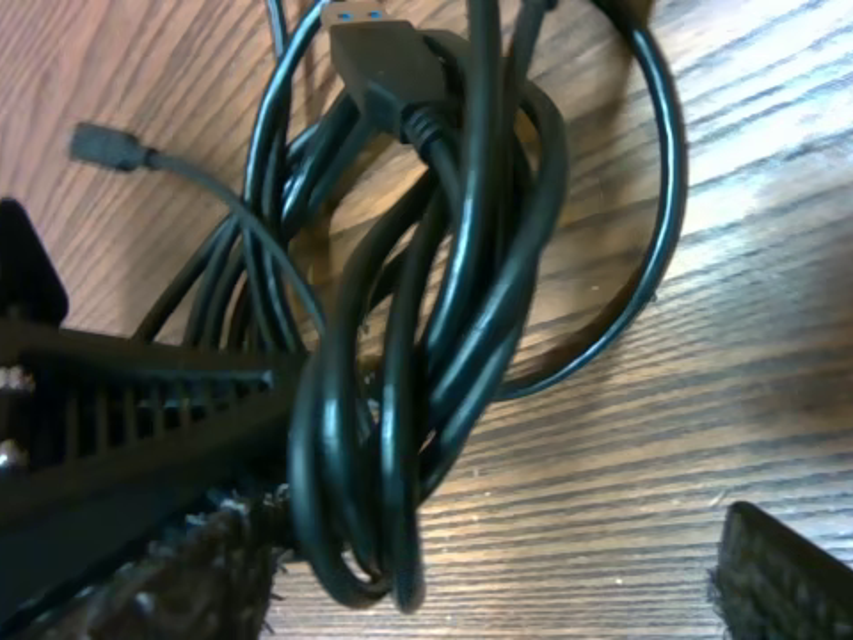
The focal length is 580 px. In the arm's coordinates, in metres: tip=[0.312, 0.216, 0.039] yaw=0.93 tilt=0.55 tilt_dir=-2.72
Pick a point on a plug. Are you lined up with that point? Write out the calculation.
Plug: at (390, 68)
Where the gripper would land: (605, 433)
Offset right in the picture: about -0.036 m
Offset up in the picture: about 0.080 m
Picture right, in the arm's axes = (cos(yaw), sin(yaw)) = (cos(0.93), sin(0.93)) = (0.598, 0.802)
Picture up, in the arm's axes = (-sin(yaw), cos(yaw)) = (-0.802, 0.598)
Move = offset right * picture right + offset up * picture up = -0.036 * (0.598, 0.802) + 0.080 * (-0.802, 0.598) = (-0.086, 0.019) m
Target = tip + move = (0.312, 0.216) + (-0.086, 0.019) = (0.226, 0.235) m
Distance to move = sqrt((-0.086)^2 + 0.019^2) = 0.088 m
Lined up (within 0.02 m)? 0.088 >= 0.02, so no
